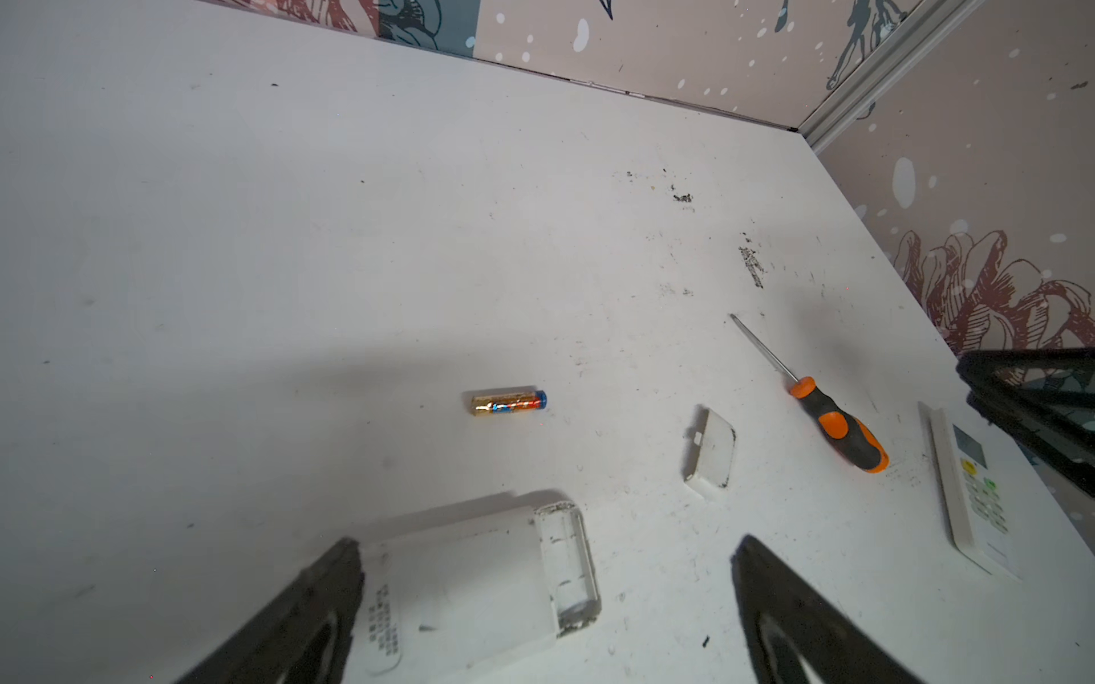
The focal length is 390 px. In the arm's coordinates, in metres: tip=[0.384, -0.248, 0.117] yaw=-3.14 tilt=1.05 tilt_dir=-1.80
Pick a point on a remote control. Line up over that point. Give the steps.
Remote control: pixel (474, 591)
Spot straight below the gripper: (465, 568)
Gap right in the image ≈ 0.005 m
Gap up in the image ≈ -0.008 m
Image right, in the arm's axes = (cos(yaw), sin(yaw)) = (cos(-3.14), sin(-3.14)) = (-1.000, -0.002)
Image up, in the arm's axes = (-sin(yaw), cos(yaw)) = (0.002, -1.000)
Move = gap right · image right + gap up · image up = 0.005 · (-1.000, -0.002) + (-0.008) · (0.002, -1.000) = (-0.005, 0.008) m
Goal = tip + move = (0.384, -0.248) + (-0.005, 0.008) = (0.379, -0.240) m
Distance to move = √((-0.005)² + 0.008²) = 0.009 m
Lined up to begin with (within 0.02 m)? 0.009 < 0.02, so yes
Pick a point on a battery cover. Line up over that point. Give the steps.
Battery cover: pixel (710, 454)
Spot straight below the gripper: (465, 568)
Gap right in the image ≈ 0.154 m
Gap up in the image ≈ 0.061 m
Image right, in the arm's axes = (cos(yaw), sin(yaw)) = (cos(-3.14), sin(-3.14)) = (-1.000, -0.002)
Image up, in the arm's axes = (-sin(yaw), cos(yaw)) = (0.002, -1.000)
Move = gap right · image right + gap up · image up = 0.154 · (-1.000, -0.002) + 0.061 · (0.002, -1.000) = (-0.154, -0.061) m
Goal = tip + move = (0.384, -0.248) + (-0.154, -0.061) = (0.230, -0.309) m
Distance to move = √((-0.154)² + (-0.061)²) = 0.166 m
Lined up to begin with (within 0.02 m)? 0.166 ≥ 0.02, so no
